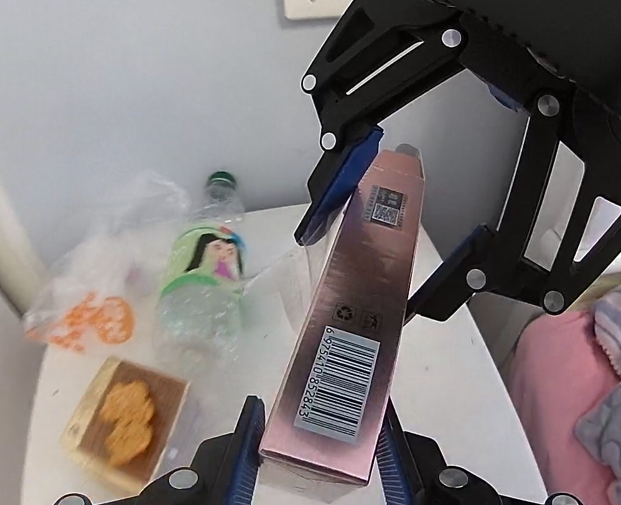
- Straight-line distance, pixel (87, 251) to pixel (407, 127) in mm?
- 336 mm
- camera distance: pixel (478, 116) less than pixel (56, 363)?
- no
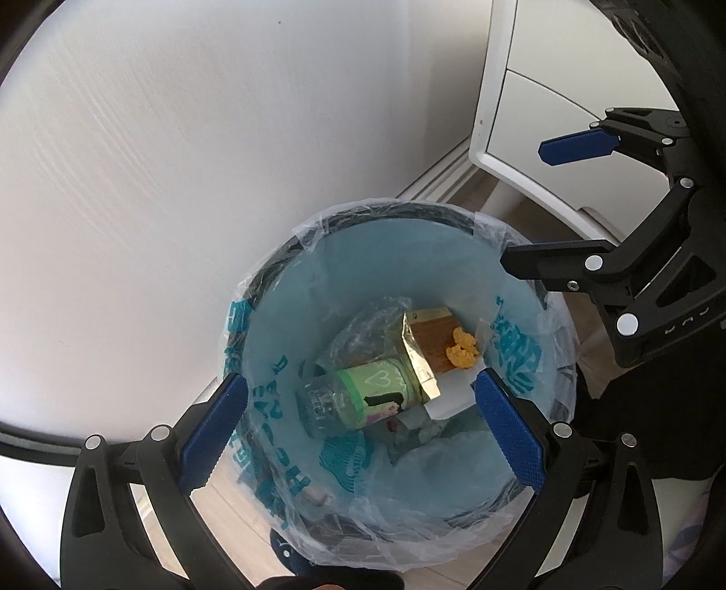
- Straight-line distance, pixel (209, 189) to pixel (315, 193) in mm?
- 144 mm
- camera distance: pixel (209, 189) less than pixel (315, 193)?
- yes
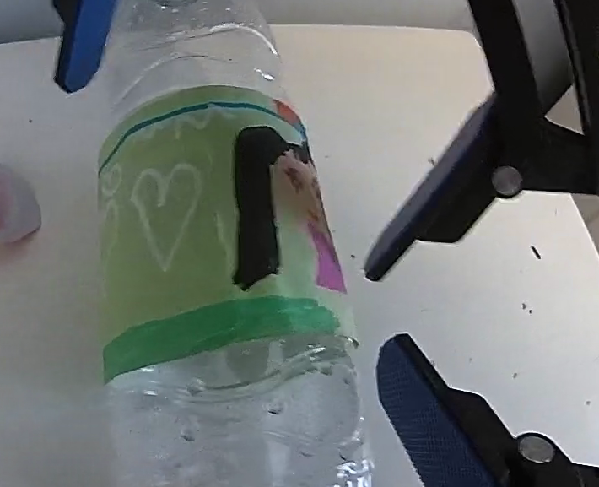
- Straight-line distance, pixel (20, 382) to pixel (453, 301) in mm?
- 166 mm
